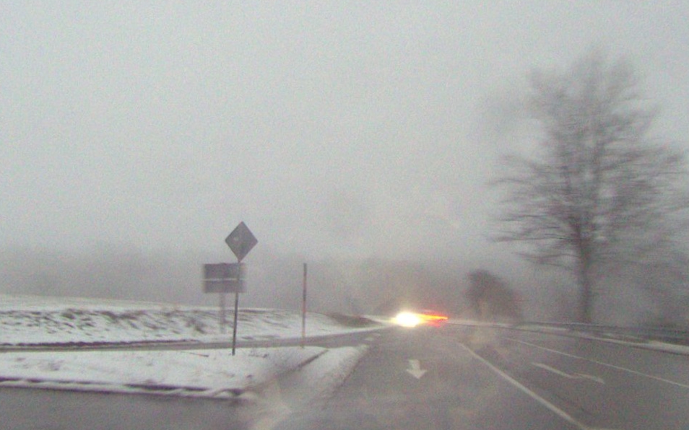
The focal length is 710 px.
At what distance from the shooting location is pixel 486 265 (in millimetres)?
60885

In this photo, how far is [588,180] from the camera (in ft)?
144

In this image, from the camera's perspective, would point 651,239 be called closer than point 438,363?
No

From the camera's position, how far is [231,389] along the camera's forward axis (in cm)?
994

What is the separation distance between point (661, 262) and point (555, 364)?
26397mm

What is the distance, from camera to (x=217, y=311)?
37.0 meters

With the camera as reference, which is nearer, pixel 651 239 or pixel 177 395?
pixel 177 395

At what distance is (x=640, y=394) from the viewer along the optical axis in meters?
11.3

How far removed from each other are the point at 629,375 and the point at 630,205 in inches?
1002

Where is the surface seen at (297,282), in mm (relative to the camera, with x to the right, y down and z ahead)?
(-1309, 1761, 19187)

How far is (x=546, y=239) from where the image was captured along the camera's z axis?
40.9m

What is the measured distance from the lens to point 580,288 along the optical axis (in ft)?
143

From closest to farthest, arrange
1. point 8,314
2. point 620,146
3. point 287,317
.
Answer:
point 8,314
point 620,146
point 287,317

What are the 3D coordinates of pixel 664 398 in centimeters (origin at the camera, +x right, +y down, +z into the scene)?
(478, 268, 1103)

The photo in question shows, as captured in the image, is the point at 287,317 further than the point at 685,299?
Yes

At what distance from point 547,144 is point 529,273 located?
22.5 meters

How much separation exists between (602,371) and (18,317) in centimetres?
1857

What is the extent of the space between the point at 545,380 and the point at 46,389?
8554 millimetres

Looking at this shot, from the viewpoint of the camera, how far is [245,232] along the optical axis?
590 inches

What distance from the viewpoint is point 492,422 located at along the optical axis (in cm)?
840

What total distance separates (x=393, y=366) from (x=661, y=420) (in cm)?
697

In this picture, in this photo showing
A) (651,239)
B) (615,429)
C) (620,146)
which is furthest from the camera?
(651,239)

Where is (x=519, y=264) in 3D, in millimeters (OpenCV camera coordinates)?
(14380, 4048, 60670)
